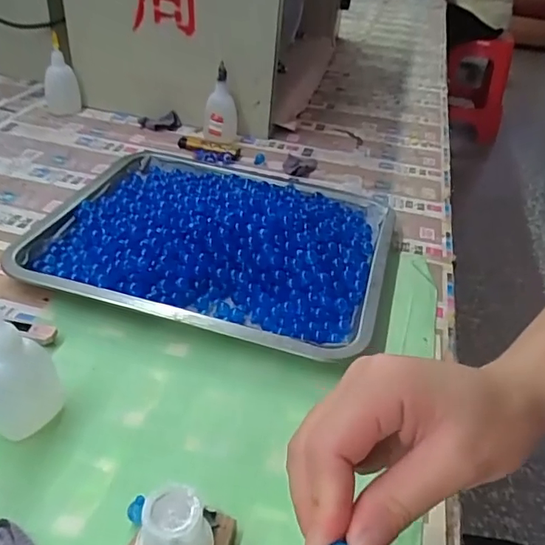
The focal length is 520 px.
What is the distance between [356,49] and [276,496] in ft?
3.768

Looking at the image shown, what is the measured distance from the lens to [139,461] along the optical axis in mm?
322

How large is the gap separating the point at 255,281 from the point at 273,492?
0.180m

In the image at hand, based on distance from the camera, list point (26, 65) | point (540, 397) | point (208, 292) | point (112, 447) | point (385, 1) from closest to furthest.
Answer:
1. point (540, 397)
2. point (112, 447)
3. point (208, 292)
4. point (26, 65)
5. point (385, 1)

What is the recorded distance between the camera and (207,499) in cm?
30.5

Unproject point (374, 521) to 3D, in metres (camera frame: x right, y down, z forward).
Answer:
(0.034, 0.084, 0.177)

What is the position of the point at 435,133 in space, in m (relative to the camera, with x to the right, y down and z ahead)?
(0.253, -0.216, 0.813)

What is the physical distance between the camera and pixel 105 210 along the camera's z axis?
0.504m

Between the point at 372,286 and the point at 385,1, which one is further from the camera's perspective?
the point at 385,1

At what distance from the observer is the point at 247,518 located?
0.298 meters

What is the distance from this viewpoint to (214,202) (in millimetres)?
482

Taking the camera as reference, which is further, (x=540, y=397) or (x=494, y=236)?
(x=494, y=236)

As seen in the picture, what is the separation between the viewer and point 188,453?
12.98 inches

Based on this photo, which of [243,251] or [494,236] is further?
[494,236]

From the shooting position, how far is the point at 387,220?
21.09 inches

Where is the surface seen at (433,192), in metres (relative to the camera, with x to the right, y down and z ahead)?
(0.197, -0.098, 0.644)

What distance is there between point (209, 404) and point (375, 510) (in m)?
0.194

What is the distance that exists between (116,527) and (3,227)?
34.4 cm

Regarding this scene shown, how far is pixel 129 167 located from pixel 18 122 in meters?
0.247

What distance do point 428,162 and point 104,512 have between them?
59.8cm

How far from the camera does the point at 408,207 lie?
0.611 m

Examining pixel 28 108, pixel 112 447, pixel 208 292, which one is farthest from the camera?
pixel 28 108

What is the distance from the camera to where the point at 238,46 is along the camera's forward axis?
89.1 centimetres
